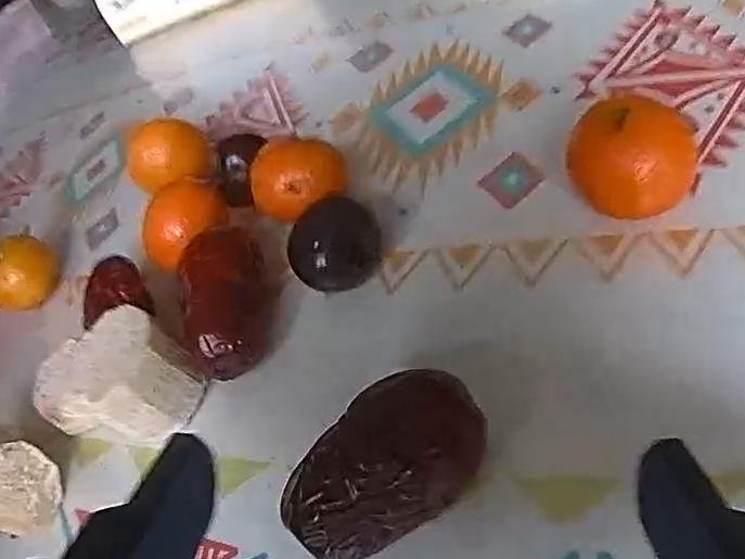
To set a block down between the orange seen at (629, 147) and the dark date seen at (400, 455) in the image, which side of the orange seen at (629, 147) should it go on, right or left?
left
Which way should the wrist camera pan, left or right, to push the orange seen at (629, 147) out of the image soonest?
left
